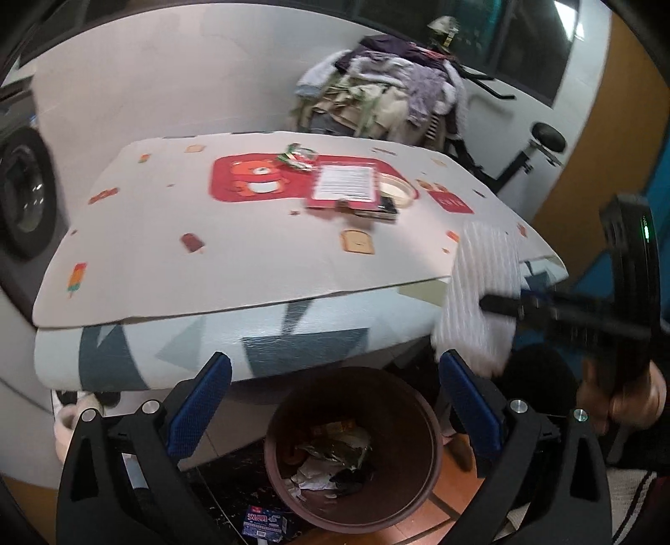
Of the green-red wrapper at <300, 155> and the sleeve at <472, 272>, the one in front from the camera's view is the sleeve.
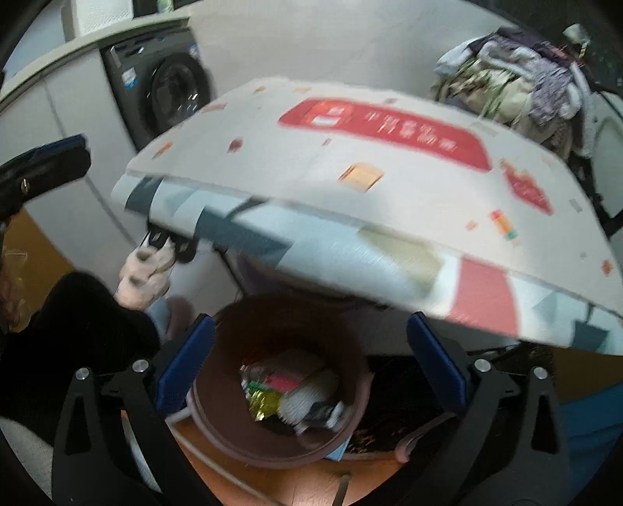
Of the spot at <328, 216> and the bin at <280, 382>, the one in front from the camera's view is the spot at <328, 216>.
